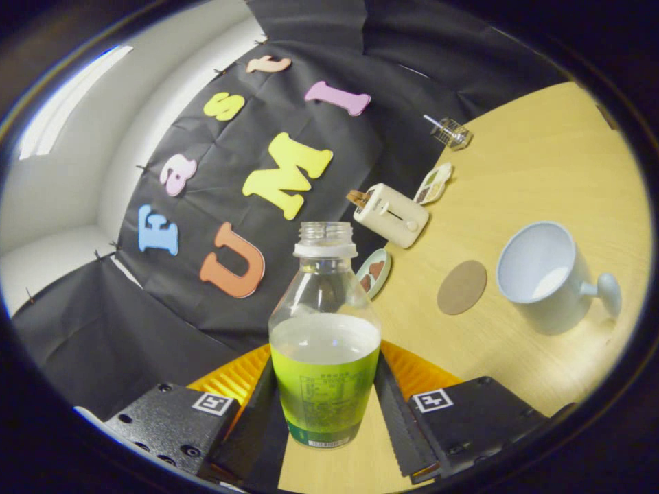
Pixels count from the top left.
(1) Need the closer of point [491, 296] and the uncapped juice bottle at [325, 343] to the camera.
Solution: The uncapped juice bottle at [325, 343], it seems.
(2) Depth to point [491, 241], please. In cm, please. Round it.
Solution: It's about 29 cm away.
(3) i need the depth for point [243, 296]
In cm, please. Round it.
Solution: Its depth is about 89 cm.
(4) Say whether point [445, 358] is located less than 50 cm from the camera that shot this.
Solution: yes
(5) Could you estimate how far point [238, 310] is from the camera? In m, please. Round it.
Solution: 0.90 m from the camera.
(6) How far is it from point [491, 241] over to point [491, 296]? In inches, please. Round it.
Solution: ~5 in
